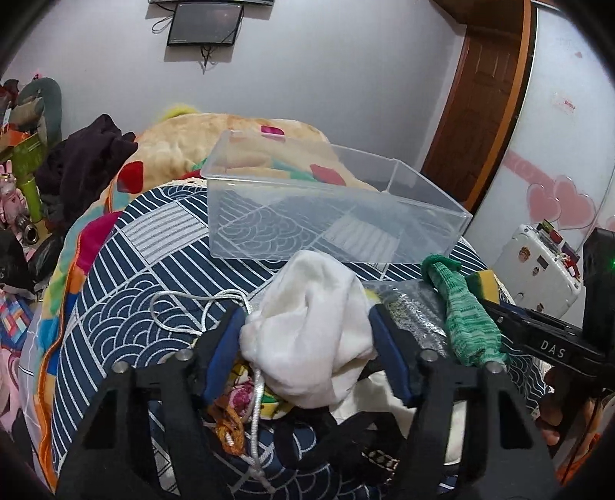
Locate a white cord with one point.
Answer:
(199, 308)

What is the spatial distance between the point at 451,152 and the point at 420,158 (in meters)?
0.39

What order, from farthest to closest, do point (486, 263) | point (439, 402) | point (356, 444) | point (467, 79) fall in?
point (467, 79), point (486, 263), point (356, 444), point (439, 402)

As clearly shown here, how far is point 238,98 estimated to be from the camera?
121.1 cm

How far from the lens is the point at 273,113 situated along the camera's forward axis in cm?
137.6

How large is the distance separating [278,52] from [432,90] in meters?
1.47

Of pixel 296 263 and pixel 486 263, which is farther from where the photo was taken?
pixel 486 263

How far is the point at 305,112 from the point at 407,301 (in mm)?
1622

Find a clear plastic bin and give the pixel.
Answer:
(338, 215)

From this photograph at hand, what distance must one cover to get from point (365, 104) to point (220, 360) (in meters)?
1.93

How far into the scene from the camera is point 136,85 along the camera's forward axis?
0.85m

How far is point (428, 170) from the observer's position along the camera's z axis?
2.01 m

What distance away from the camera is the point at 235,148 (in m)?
0.27

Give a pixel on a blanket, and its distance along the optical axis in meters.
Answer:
(184,146), 0.544 meters

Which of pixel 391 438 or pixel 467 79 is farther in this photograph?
pixel 467 79

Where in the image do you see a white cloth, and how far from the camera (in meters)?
[311, 331], 0.092 meters

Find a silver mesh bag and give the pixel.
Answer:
(415, 315)

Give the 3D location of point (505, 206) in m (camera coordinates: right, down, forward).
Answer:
(1.068, -0.228, 0.934)

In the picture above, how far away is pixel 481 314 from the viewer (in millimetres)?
119

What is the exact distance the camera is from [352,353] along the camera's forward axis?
0.10 meters

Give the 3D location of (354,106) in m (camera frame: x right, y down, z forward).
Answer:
(0.353, -1.078, 1.536)

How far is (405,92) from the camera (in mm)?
1567
